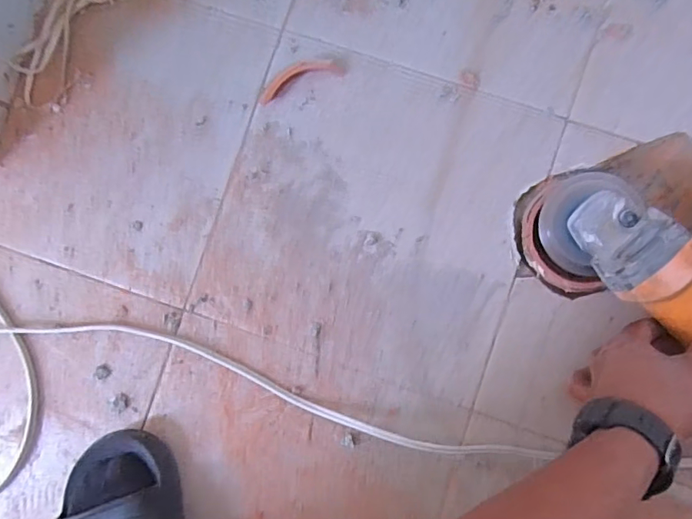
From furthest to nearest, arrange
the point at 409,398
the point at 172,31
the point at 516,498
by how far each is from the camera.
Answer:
the point at 172,31
the point at 409,398
the point at 516,498

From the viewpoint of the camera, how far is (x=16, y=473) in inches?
20.97

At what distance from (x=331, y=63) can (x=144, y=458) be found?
1.377 feet

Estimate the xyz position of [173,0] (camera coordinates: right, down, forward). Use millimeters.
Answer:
(-179, -270, 541)

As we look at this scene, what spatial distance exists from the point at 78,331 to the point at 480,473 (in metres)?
0.422

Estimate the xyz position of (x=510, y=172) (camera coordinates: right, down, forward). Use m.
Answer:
(0.163, -0.085, 0.488)

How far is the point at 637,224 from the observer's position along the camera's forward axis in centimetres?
40.5

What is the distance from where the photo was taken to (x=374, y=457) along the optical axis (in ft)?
1.603

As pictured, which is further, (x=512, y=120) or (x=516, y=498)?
(x=512, y=120)

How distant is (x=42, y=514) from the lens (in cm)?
52.5

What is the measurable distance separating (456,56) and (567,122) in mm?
129

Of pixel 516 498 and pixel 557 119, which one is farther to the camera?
pixel 557 119

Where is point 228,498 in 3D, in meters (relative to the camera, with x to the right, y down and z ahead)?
(-0.113, 0.233, 0.503)

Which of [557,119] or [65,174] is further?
[65,174]

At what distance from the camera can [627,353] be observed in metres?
0.370

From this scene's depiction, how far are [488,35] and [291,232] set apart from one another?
0.918ft

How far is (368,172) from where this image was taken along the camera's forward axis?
507 millimetres

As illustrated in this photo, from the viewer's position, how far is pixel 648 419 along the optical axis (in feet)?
1.054

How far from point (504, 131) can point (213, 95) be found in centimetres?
29.8

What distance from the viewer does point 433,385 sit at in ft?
1.591

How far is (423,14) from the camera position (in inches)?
20.10

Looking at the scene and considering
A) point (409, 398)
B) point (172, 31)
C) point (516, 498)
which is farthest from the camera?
point (172, 31)

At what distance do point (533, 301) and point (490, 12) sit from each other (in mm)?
293
